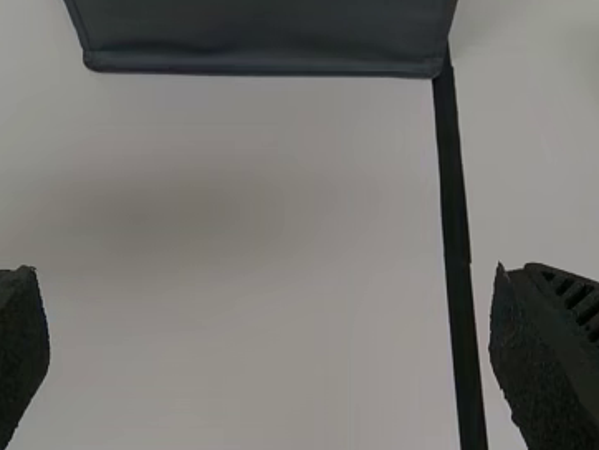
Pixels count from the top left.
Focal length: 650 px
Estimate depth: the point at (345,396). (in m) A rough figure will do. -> 0.42
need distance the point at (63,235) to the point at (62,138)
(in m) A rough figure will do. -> 0.08
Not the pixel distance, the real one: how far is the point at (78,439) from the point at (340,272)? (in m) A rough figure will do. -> 0.20
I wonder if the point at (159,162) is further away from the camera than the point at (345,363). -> Yes.
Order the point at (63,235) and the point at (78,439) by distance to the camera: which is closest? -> point at (78,439)
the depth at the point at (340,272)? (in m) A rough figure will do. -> 0.46
